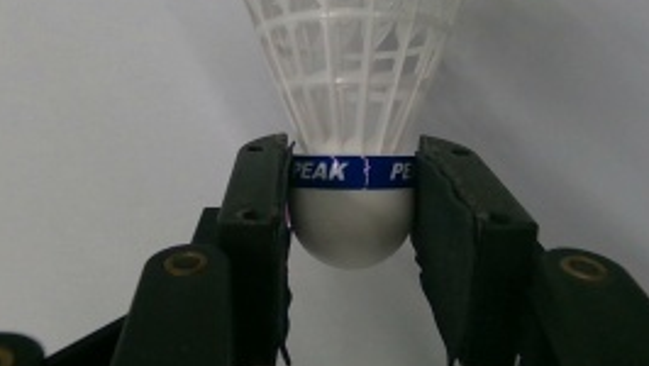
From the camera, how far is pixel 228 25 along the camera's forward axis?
166mm

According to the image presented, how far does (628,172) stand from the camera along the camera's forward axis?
0.138 metres

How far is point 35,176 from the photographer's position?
16.8 centimetres

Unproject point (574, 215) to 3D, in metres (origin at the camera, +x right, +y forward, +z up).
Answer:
(0.063, 0.138, -0.008)

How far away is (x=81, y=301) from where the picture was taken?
0.157 m

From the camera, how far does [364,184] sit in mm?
82

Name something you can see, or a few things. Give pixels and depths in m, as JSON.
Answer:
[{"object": "white feather shuttlecock", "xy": [357, 30], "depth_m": 0.073}]

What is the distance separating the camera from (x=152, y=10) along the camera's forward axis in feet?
0.564

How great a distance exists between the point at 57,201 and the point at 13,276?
0.026m

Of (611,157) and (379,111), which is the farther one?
(611,157)

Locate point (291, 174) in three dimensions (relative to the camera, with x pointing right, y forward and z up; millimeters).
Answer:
(-5, 87, 2)

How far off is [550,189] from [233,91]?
9.4 cm

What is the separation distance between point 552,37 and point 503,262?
0.099m

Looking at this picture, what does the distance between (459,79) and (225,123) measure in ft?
0.229

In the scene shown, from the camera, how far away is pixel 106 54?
0.172m

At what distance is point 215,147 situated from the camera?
158 mm

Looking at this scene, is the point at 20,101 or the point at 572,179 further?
the point at 20,101

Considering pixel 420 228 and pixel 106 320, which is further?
pixel 106 320
